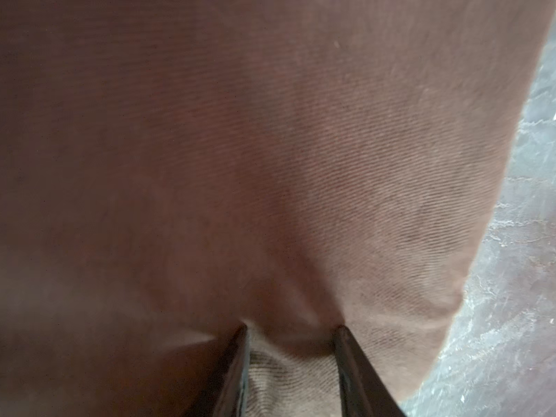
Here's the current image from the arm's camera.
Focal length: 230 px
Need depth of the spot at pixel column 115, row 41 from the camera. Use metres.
It's roughly 0.063 metres from the lens.

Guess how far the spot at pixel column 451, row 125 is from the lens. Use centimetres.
8.2 centimetres, roughly.

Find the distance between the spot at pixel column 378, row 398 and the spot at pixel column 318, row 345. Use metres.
approx 0.038 metres

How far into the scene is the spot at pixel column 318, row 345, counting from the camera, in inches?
About 3.8 inches from the camera.

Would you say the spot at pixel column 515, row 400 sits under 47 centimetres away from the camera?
Yep

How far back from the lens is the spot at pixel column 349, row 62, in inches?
Looks like 2.8 inches.

